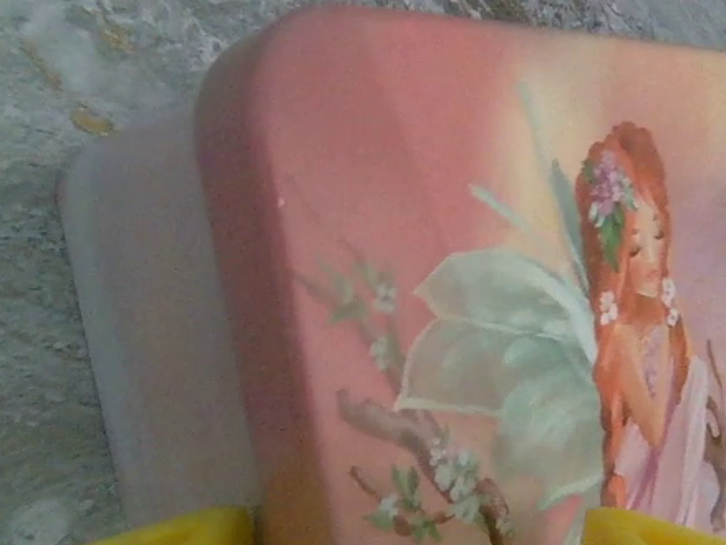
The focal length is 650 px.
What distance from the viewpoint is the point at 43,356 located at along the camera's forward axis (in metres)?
0.134

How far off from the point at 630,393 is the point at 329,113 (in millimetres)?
74

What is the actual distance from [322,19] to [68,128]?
80mm

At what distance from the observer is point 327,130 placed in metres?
0.079

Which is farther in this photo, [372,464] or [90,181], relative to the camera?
[90,181]

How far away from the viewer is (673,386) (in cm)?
12.4

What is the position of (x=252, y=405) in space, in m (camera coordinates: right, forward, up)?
(-0.014, 0.084, -0.017)

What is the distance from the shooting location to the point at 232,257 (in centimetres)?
8.3

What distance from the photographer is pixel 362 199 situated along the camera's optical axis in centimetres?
8.0

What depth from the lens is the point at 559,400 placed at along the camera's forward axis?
100 millimetres

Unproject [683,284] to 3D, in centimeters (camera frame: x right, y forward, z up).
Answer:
(6.6, 12.9, -0.2)

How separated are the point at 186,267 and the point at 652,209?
0.085 metres

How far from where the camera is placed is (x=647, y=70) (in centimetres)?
12.3

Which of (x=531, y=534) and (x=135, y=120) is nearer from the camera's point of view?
(x=531, y=534)

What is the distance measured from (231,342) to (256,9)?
0.354 ft

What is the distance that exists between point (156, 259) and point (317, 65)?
4.4 centimetres

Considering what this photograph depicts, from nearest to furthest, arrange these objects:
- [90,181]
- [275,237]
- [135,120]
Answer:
[275,237] → [90,181] → [135,120]

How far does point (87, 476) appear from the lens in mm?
138

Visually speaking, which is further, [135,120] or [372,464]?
[135,120]

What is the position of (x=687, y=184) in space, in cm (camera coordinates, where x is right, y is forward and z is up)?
(6.7, 13.1, 1.8)

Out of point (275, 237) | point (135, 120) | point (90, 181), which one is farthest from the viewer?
point (135, 120)

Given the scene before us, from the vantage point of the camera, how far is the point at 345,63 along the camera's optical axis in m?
0.081

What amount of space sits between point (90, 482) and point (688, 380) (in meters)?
0.127
